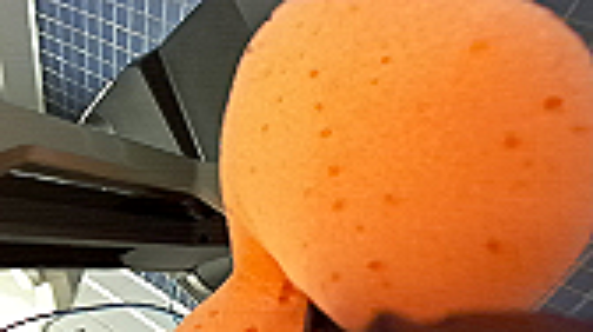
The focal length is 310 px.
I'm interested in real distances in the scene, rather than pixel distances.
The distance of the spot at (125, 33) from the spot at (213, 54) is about 48.9 centimetres.
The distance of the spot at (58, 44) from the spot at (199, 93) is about 71.2 centimetres.
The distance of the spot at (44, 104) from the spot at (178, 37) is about 82.3 centimetres.
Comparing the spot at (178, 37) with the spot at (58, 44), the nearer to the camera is the spot at (178, 37).
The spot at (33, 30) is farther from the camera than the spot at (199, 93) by 42.2 centimetres.
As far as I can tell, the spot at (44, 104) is 99.8 centimetres from the camera.
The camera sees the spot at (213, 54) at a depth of 43.8 centimetres.
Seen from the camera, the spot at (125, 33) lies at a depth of 77.5 centimetres.
